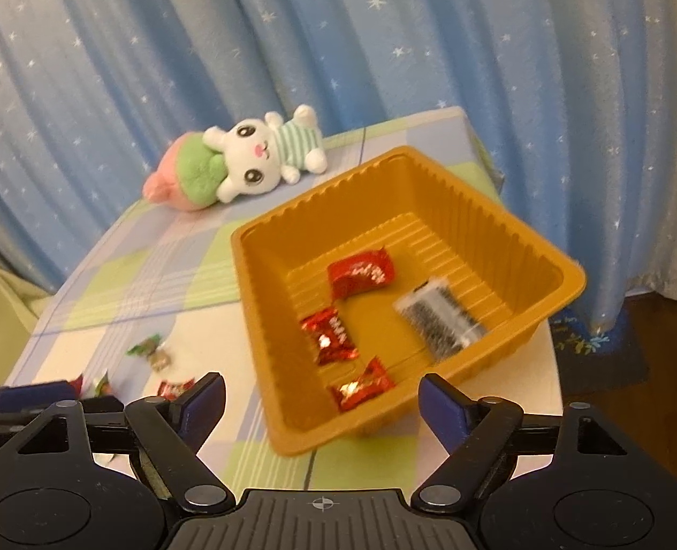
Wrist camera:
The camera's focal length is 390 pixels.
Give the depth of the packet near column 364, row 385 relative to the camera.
About 27.7 centimetres.

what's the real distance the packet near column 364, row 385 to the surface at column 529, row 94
About 71.7 centimetres.

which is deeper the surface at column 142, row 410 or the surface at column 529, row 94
The surface at column 529, row 94.

